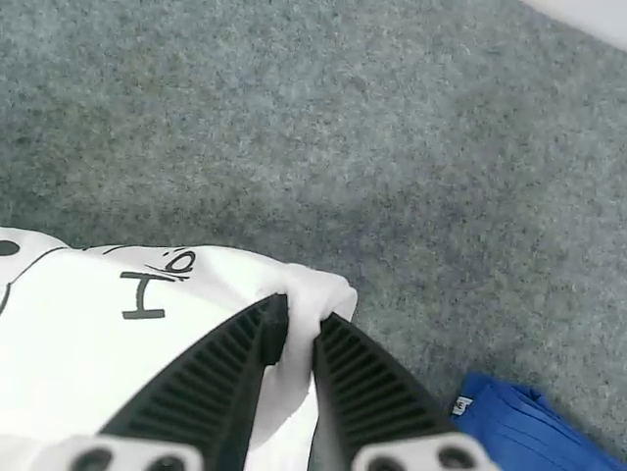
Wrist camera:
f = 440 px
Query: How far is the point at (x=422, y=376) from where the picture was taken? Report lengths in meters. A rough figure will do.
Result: 0.26 m
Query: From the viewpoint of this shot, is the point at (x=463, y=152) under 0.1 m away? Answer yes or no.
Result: no
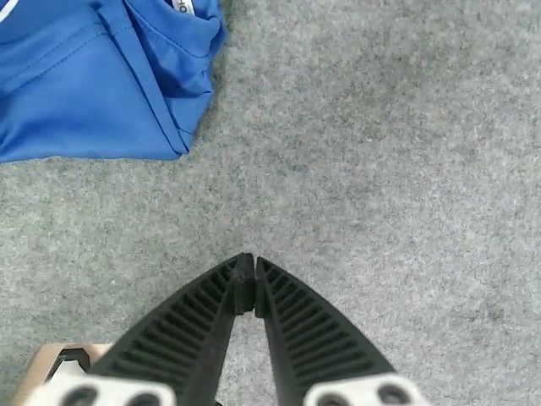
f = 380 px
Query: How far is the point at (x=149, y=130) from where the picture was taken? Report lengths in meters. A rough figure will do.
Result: 0.21 m
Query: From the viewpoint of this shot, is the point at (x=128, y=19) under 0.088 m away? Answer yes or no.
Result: no
